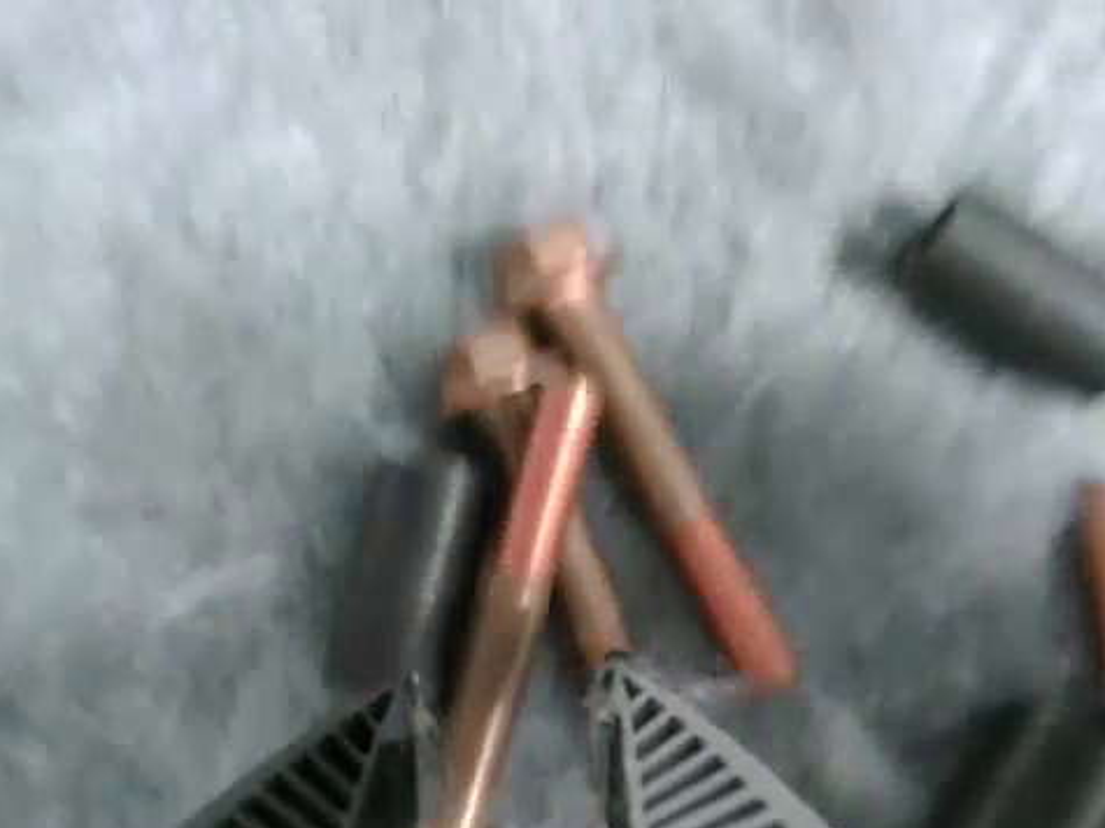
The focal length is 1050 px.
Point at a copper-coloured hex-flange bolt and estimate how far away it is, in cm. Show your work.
Pixel: (550, 268)
Opposite edges: (528, 234), (752, 681)
Span in the image = √((752 - 528)² + (681 - 234)²) = 500 px
True span ≈ 6.9 cm
Distance from the camera = focal length · true span / span in the image = 1050 · 6.9 / 500 = 14.5 cm
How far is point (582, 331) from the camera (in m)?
0.14
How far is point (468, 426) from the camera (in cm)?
15.1
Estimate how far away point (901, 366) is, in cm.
15.5
